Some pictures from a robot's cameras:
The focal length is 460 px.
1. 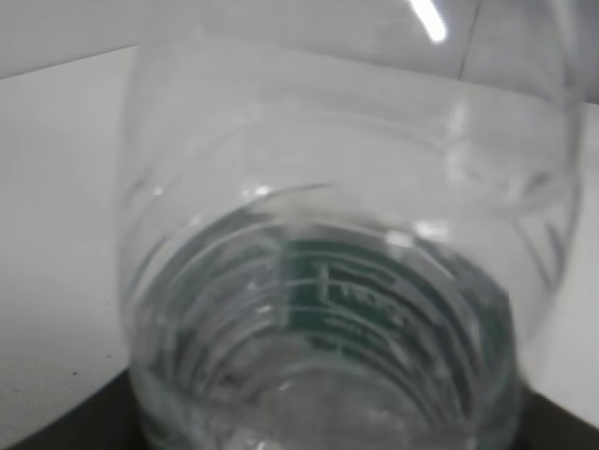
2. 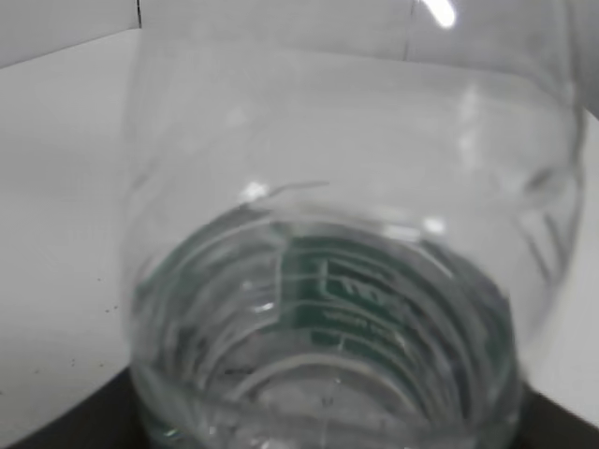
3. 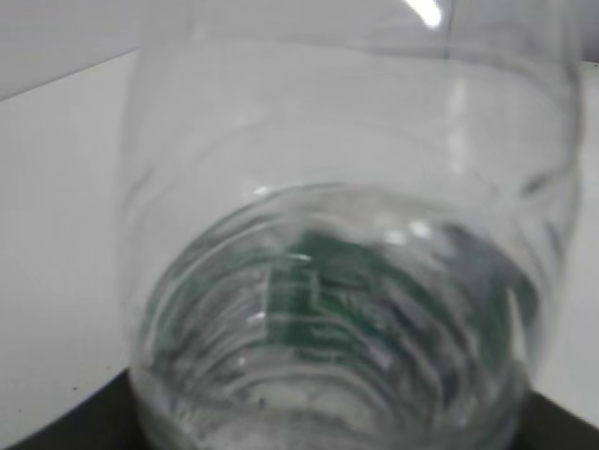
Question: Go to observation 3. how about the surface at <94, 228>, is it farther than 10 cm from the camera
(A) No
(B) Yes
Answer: (B) Yes

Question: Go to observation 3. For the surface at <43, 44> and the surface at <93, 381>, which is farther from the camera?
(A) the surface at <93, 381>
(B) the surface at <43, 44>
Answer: (B) the surface at <43, 44>

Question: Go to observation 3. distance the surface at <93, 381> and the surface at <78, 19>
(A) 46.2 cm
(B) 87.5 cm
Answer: (A) 46.2 cm

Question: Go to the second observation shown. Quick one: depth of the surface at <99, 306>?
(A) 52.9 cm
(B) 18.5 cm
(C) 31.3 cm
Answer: (B) 18.5 cm

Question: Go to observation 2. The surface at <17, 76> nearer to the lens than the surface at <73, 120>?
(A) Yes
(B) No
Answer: (B) No

